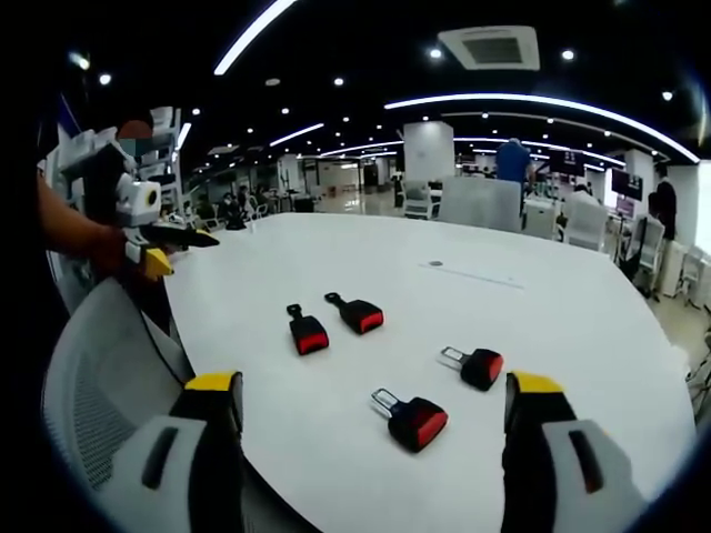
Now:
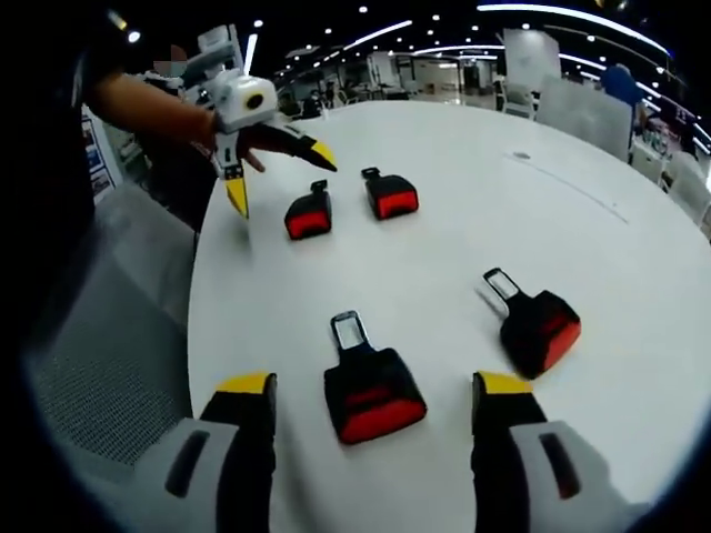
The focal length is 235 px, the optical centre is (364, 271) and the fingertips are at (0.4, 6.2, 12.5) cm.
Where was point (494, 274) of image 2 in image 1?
[447, 350]
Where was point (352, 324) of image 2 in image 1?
[385, 393]
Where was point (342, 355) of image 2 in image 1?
[392, 410]
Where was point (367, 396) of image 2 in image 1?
[419, 419]
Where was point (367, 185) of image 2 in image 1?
[342, 310]
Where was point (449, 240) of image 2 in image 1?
[410, 338]
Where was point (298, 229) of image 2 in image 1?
[305, 347]
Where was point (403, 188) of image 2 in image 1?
[371, 310]
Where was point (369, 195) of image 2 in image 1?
[343, 316]
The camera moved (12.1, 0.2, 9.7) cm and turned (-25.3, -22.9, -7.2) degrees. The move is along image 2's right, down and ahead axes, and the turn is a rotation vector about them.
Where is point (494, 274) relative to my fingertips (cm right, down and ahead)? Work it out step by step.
In image 1: (447, 350)
Lens distortion: too large to triangulate
Depth by eye ≈ 16.7 cm
Right of the camera ≈ 10.3 cm
Down from the camera ≈ 0.2 cm
Offset = (right, down, depth) − fingertips = (10.3, 0.2, 16.7) − (0.4, 6.2, 12.5) = (9.9, -6.0, 4.2) cm
Would the fingertips close on that exact spot? no
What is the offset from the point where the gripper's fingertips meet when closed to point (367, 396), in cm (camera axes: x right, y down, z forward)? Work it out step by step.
In image 1: (419, 419)
Lens distortion: noticeable, but triangulation still works here
Without the rotation = (419, 419) rotated by (25.3, 22.9, 7.2) degrees = (501, 322)
Shift in x = 501 − 367 = 134 px
Pixels from centre = 501 − 364 = 137 px
Depth = (focal length × move right − pixels from centre × move ahead) / shift = (235 × 12.1 − 137 × 9.7) / 134 = (2843.5 − 1328.9) / 134 = 1514.6 / 134 = 11.3 cm
Right of the camera ≈ 0.1 cm
Down from the camera ≈ 6.7 cm
Offset = (right, down, depth) − fingertips = (0.1, 6.7, 11.3) − (0.4, 6.2, 12.5) = (-0.3, 0.5, -1.2) cm
Would the fingertips close on that exact spot? yes
